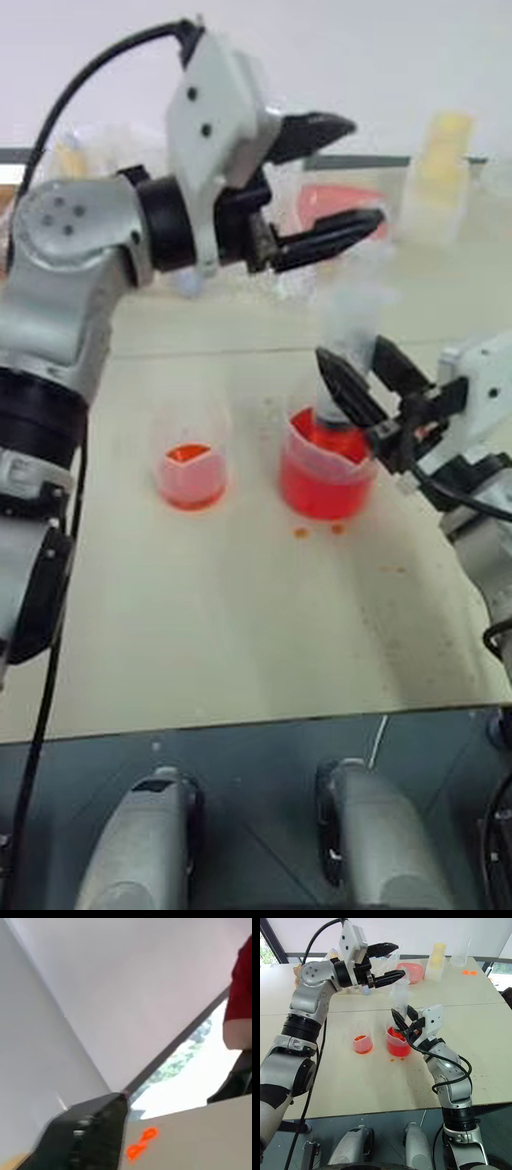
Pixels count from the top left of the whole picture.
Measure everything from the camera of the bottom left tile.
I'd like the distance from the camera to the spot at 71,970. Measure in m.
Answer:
1.050
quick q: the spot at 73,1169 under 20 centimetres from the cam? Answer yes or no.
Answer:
yes
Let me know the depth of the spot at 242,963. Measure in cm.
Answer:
111.2
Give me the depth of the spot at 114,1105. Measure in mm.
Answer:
94
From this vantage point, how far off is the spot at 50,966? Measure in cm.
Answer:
100.9
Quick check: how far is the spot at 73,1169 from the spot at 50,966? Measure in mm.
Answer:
968
